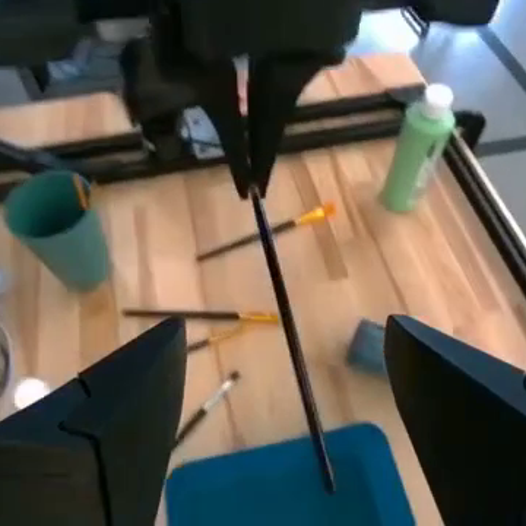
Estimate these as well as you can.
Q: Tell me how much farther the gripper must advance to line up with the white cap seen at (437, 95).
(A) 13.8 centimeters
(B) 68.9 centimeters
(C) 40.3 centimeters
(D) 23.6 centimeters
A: (C) 40.3 centimeters
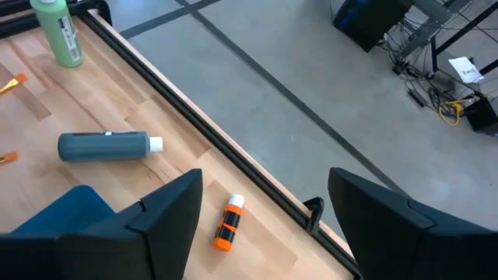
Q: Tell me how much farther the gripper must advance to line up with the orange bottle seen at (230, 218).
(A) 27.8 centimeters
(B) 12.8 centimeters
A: (A) 27.8 centimeters
